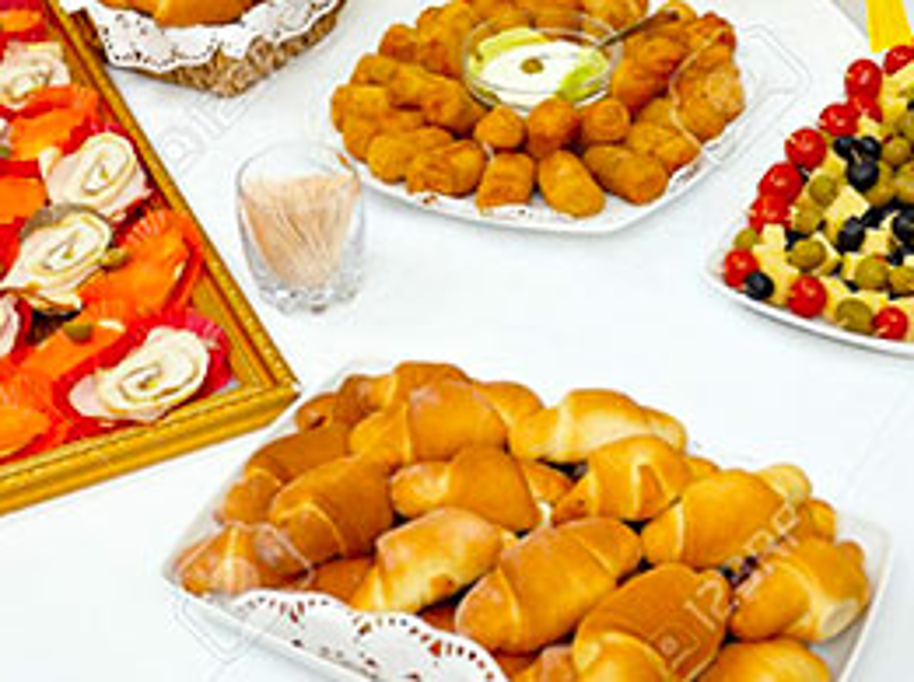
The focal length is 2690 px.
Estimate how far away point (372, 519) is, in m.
1.44
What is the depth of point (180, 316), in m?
1.65
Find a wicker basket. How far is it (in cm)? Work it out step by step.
Location: (239, 54)
Endpoints: (106, 61), (344, 5)
Size in the image = √((344 − 106)² + (61 − 5)²) = 244 px
Real size ≈ 17.3 cm
Distance = focal length × real size / size in the image = 2690 × 17.3 / 244 = 190.7 cm
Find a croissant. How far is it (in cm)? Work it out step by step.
Location: (548, 585)
Endpoints: (464, 634), (632, 533)
Size in the image = √((632 − 464)² + (634 − 533)²) = 196 px
Real size ≈ 10.1 cm
Distance = focal length × real size / size in the image = 2690 × 10.1 / 196 = 138.6 cm
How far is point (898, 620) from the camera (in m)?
1.45
